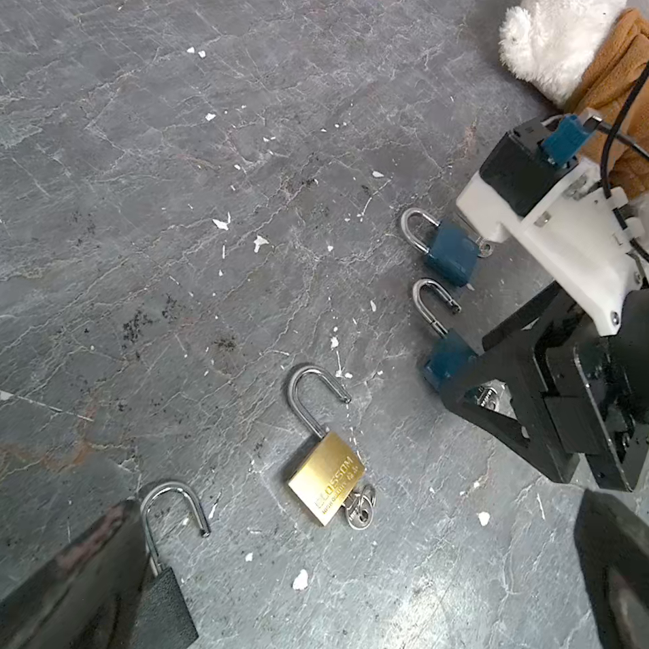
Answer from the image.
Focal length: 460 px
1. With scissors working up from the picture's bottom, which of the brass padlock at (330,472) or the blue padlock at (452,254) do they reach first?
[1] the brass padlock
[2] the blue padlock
1
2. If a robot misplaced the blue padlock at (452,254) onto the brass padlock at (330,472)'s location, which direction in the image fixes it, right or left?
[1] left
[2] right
2
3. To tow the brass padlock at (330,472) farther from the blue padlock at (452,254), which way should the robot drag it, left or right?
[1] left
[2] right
1
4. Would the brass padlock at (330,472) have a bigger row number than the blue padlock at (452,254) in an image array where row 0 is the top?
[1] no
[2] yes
2
